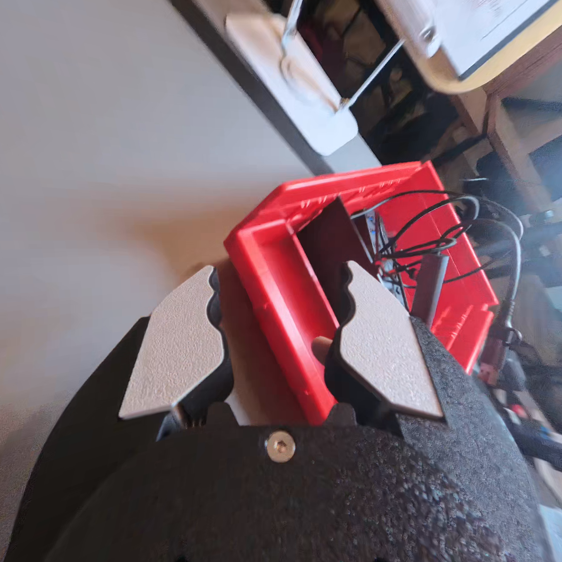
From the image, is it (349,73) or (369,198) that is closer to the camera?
(369,198)

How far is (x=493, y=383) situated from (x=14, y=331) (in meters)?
0.501

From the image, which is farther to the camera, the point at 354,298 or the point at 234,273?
the point at 234,273

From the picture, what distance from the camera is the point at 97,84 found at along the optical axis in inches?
8.13

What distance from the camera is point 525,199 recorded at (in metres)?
1.204

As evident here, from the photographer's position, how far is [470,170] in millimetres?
2476

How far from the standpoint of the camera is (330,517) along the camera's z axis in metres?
0.041

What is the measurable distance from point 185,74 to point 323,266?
0.263m

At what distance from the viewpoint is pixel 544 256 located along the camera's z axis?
1.410 meters

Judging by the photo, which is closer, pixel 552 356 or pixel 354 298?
pixel 354 298

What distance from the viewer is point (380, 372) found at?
0.069 metres

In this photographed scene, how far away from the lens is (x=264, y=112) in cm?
31.6

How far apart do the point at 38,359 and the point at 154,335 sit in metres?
0.124

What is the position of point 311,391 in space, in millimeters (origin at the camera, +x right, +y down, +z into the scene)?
(23, 85, 182)

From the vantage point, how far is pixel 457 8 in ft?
0.768

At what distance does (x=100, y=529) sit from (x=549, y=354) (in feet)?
16.599

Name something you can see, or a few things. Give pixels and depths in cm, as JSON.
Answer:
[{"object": "black divider", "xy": [328, 236], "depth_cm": 24.3}, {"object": "grey hub", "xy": [431, 283], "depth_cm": 25.3}, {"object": "red bin", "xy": [303, 188], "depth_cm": 16.4}]

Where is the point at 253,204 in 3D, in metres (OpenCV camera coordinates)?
(-0.030, -0.086, 0.266)
